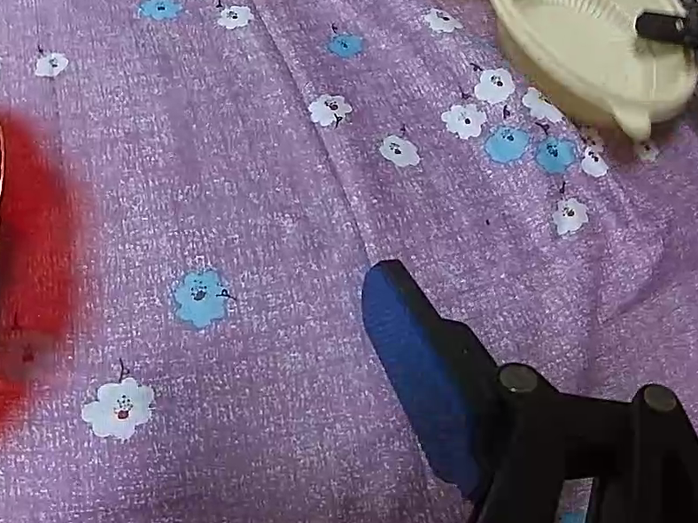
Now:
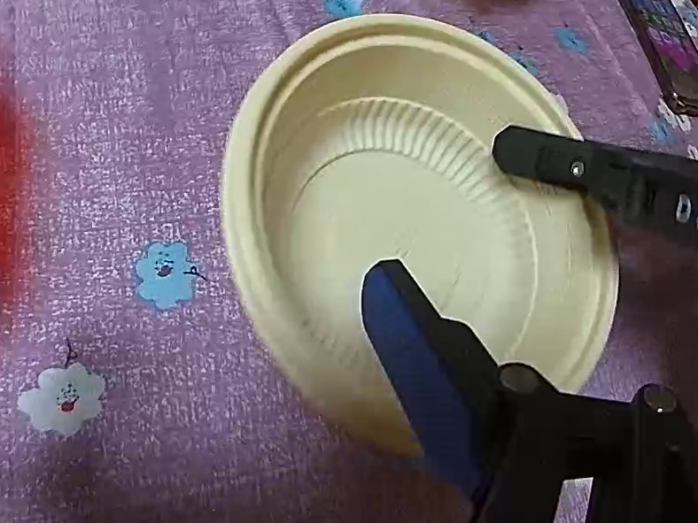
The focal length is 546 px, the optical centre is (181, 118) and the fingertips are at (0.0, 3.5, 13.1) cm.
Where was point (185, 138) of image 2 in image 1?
[210, 182]
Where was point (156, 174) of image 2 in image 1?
[187, 216]
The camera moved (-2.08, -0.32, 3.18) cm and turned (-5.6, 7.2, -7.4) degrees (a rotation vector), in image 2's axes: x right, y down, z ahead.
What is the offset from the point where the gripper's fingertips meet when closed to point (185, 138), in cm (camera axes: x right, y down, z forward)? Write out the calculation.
Match in image 1: (210, 182)
Lens distortion: small
With the camera's turn undone = (210, 182) rotated by (5.6, -7.2, 7.4) degrees = (136, 127)
Shift in x = 136 - 185 = -49 px
Pixels from centre = 136 - 181 = -45 px
Depth = (focal length · move right - pixels from centre · move ahead) / shift = (546 · (-2.08) - (-45) · 3.18) / (-49) = (-1135.68 - (-143.1)) / (-49) = -992.58 / (-49) = 20.3 cm
Right of the camera = (x - centre x) · depth / focal length = (185 - 181) · 20.3 / 546 = 0.1 cm
Down from the camera = (y - centre y) · depth / focal length = (138 - 118) · 20.3 / 546 = 0.7 cm
From the fingertips = (right, down, depth) - fingertips = (0.1, 0.7, 20.3) - (0.0, 3.5, 13.1) = (0.1, -2.8, 7.2) cm
Is that point where the fingertips would close? no
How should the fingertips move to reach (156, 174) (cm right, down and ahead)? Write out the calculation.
Match in image 1: (187, 216)
Lens distortion: small
With the camera's turn undone = (187, 216) rotated by (5.6, -7.2, 7.4) degrees = (109, 158)
Shift in x = 109 - 156 = -47 px
Pixels from centre = 109 - 181 = -72 px
Depth = (focal length · move right - pixels from centre · move ahead) / shift = (546 · (-2.08) - (-72) · 3.18) / (-47) = (-1135.68 - (-228.96)) / (-47) = -906.72 / (-47) = 19.3 cm
Right of the camera = (x - centre x) · depth / focal length = (156 - 181) · 19.3 / 546 = -0.9 cm
Down from the camera = (y - centre y) · depth / focal length = (174 - 118) · 19.3 / 546 = 2.0 cm
From the fingertips = (right, down, depth) - fingertips = (-0.9, 2.0, 19.3) - (0.0, 3.5, 13.1) = (-0.9, -1.5, 6.2) cm
Is that point where the fingertips would close? no
